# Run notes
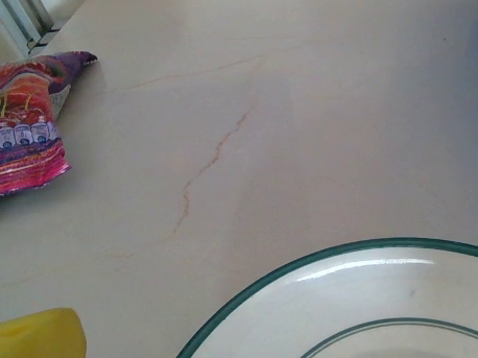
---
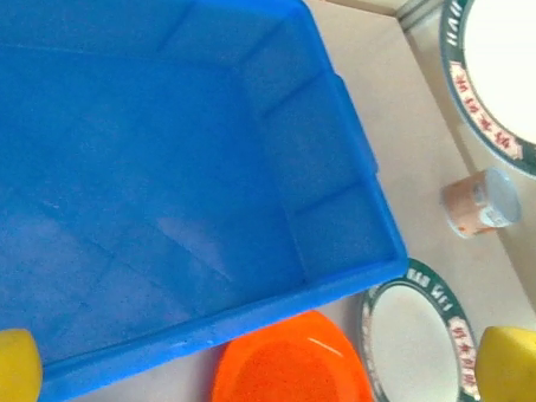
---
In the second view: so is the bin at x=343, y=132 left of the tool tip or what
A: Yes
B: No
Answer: B: No
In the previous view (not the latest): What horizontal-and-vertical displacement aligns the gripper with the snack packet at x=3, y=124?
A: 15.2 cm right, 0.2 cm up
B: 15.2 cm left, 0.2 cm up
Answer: B: 15.2 cm left, 0.2 cm up
